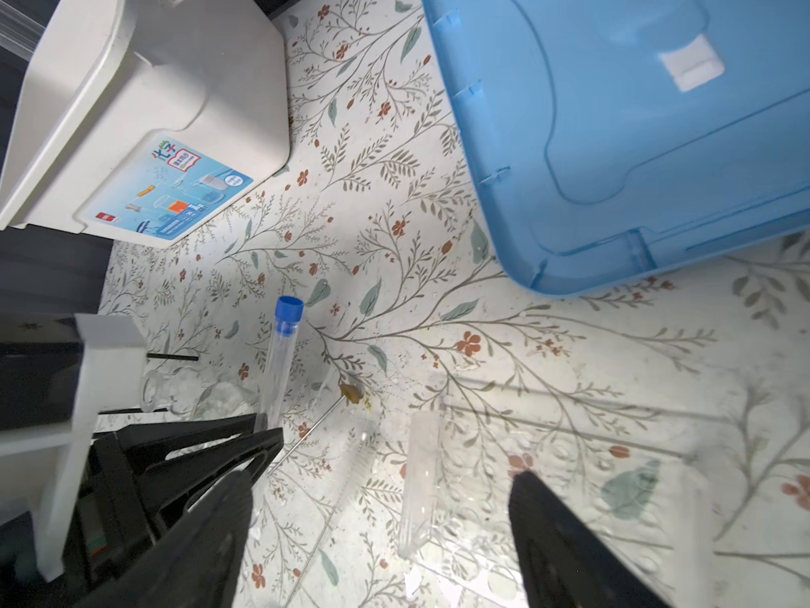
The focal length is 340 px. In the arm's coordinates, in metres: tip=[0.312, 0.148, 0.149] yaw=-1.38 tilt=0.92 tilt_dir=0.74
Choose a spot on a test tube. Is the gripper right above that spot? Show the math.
Test tube: pixel (289, 309)
Spot straight below the gripper: (506, 440)
Error right in the picture ≈ -0.087 m
Error up in the picture ≈ 0.070 m
Picture right, in the arm's axes = (cos(yaw), sin(yaw)) = (cos(-1.38), sin(-1.38)) = (0.190, -0.982)
Picture up, in the arm's axes = (-sin(yaw), cos(yaw)) = (0.982, 0.190)
Move = error right * picture right + error up * picture up = -0.087 * (0.190, -0.982) + 0.070 * (0.982, 0.190) = (0.052, 0.099) m
New position = tip + move = (0.312, 0.148) + (0.052, 0.099) = (0.364, 0.247) m
Distance to move = sqrt(0.052^2 + 0.099^2) = 0.112 m
Lined up (within 0.02 m)? 0.112 >= 0.02, so no
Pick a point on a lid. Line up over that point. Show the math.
Lid: pixel (670, 129)
Spot straight below the gripper: (506, 440)
Error right in the picture ≈ 0.106 m
Error up in the picture ≈ 0.152 m
Picture right, in the arm's axes = (cos(yaw), sin(yaw)) = (cos(-1.38), sin(-1.38)) = (0.190, -0.982)
Picture up, in the arm's axes = (-sin(yaw), cos(yaw)) = (0.982, 0.190)
Move = error right * picture right + error up * picture up = 0.106 * (0.190, -0.982) + 0.152 * (0.982, 0.190) = (0.169, -0.075) m
New position = tip + move = (0.312, 0.148) + (0.169, -0.075) = (0.481, 0.073) m
Distance to move = sqrt(0.169^2 + (-0.075)^2) = 0.185 m
Lined up before moving (within 0.02 m)? 0.185 >= 0.02, so no
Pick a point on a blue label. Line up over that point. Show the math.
Blue label: pixel (174, 184)
Spot straight below the gripper: (506, 440)
Error right in the picture ≈ -0.299 m
Error up in the picture ≈ 0.231 m
Picture right, in the arm's axes = (cos(yaw), sin(yaw)) = (cos(-1.38), sin(-1.38)) = (0.190, -0.982)
Picture up, in the arm's axes = (-sin(yaw), cos(yaw)) = (0.982, 0.190)
Move = error right * picture right + error up * picture up = -0.299 * (0.190, -0.982) + 0.231 * (0.982, 0.190) = (0.170, 0.338) m
New position = tip + move = (0.312, 0.148) + (0.170, 0.338) = (0.482, 0.486) m
Distance to move = sqrt(0.170^2 + 0.338^2) = 0.378 m
Lined up before moving (within 0.02 m)? 0.378 >= 0.02, so no
